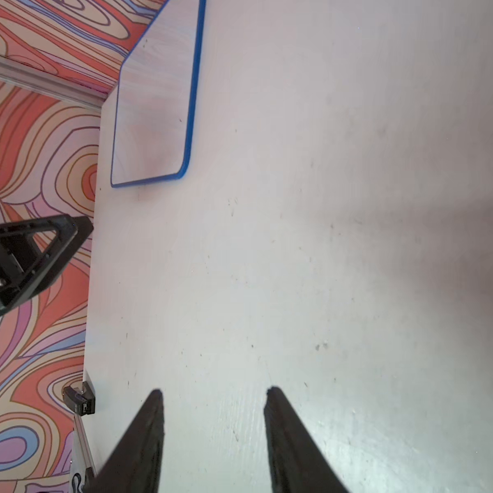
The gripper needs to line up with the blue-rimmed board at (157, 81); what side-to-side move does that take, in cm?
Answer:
8.4 cm left
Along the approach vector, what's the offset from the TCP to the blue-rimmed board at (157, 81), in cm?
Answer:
36.1 cm
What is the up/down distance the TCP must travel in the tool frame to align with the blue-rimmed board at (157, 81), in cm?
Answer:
10.7 cm up
